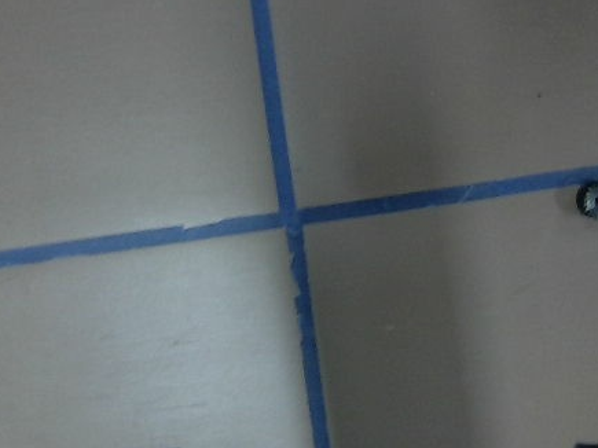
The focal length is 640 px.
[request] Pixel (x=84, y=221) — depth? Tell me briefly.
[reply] The distance between the lens and pixel (x=84, y=221) is 14.9 inches.
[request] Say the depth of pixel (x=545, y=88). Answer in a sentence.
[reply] From the look of it, pixel (x=545, y=88) is 14.2 inches from the camera.
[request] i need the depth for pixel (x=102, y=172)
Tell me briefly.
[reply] Pixel (x=102, y=172) lies at roughly 14.7 inches from the camera.
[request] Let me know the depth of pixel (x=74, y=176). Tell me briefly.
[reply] Measured from the camera, pixel (x=74, y=176) is 14.7 inches away.
